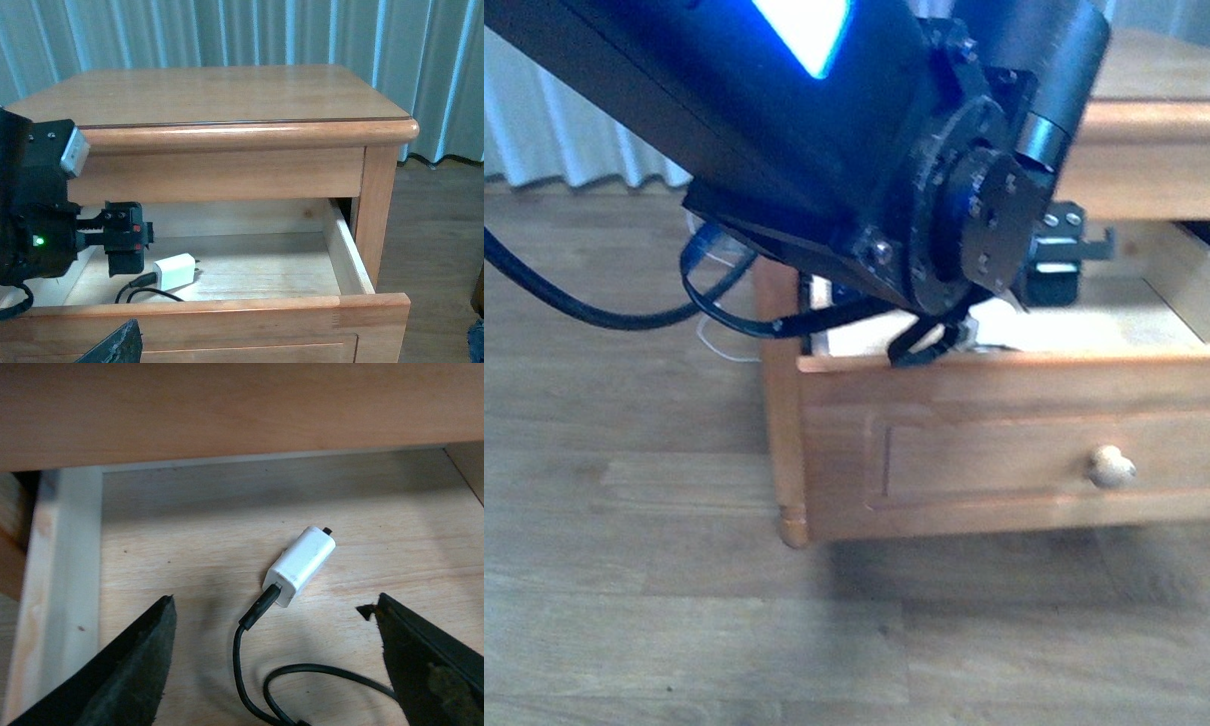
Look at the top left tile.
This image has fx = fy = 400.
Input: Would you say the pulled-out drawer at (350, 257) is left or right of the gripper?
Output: right
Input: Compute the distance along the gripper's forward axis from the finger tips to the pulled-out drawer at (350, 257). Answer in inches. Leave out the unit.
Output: 11.0
